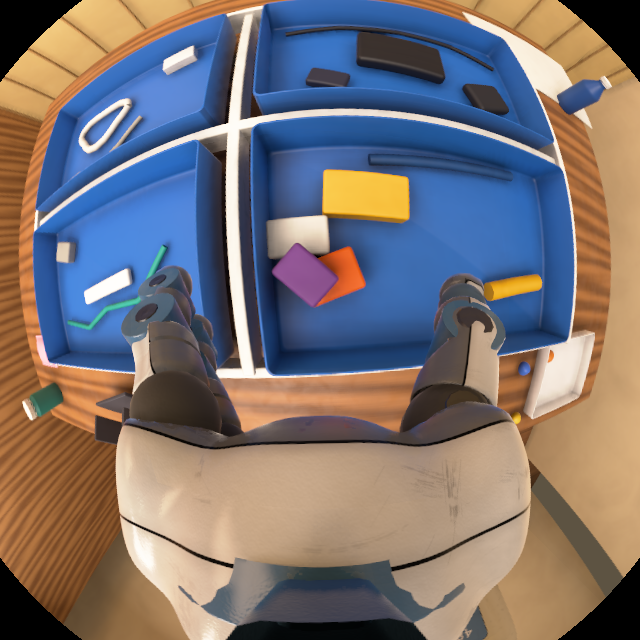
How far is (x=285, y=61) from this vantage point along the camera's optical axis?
0.702 ft

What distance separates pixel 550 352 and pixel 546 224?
9.70 inches

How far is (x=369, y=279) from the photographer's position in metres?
0.29

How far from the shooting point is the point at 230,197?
228mm

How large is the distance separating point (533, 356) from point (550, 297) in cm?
14.0

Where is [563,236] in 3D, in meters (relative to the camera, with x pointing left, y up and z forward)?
(-0.371, 0.127, 0.214)

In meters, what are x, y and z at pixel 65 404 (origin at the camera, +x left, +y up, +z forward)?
(0.772, -0.256, 0.398)

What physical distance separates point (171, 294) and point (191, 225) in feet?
0.83

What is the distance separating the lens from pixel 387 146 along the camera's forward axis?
0.24 metres

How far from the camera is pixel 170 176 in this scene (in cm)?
25.5

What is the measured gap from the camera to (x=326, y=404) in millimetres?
358

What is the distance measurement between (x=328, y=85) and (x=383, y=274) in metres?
0.28

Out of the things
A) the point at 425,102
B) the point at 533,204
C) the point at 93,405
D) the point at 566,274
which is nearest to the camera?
the point at 425,102

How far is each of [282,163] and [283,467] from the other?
318mm

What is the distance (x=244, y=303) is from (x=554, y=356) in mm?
599

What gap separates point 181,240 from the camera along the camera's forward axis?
278 mm

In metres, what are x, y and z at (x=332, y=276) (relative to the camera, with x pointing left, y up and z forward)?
(-0.012, 0.041, 0.226)

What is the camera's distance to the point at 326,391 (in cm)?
35.4

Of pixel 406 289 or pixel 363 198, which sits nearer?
pixel 363 198

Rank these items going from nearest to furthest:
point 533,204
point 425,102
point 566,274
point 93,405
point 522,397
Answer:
point 425,102 → point 566,274 → point 533,204 → point 522,397 → point 93,405

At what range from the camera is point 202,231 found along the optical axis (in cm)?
22.2

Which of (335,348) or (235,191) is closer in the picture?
(235,191)

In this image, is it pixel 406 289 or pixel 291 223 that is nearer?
pixel 291 223
